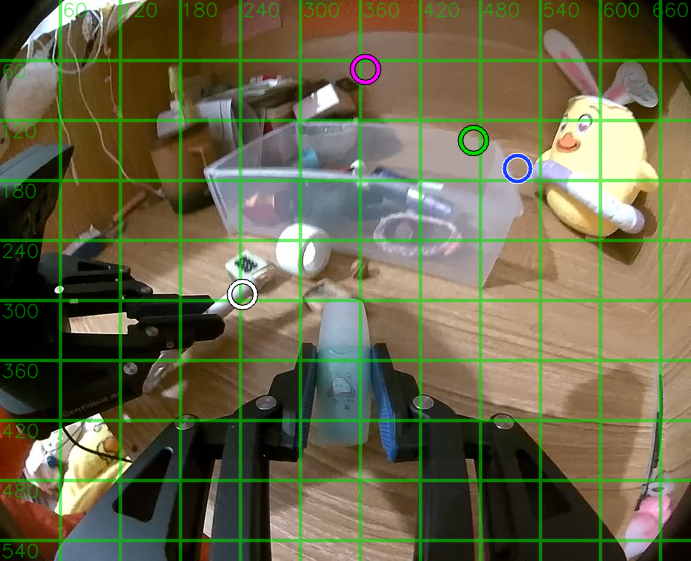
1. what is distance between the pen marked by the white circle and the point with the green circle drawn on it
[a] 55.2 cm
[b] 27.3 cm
[b] 27.3 cm
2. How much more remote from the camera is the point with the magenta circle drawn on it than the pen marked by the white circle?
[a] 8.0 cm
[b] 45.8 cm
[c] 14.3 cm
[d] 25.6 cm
[c] 14.3 cm
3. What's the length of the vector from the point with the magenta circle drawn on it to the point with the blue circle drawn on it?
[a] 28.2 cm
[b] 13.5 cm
[a] 28.2 cm
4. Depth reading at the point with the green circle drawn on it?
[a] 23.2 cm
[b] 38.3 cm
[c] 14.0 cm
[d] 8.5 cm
[a] 23.2 cm
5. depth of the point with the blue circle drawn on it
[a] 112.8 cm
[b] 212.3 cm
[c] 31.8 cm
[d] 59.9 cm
[c] 31.8 cm
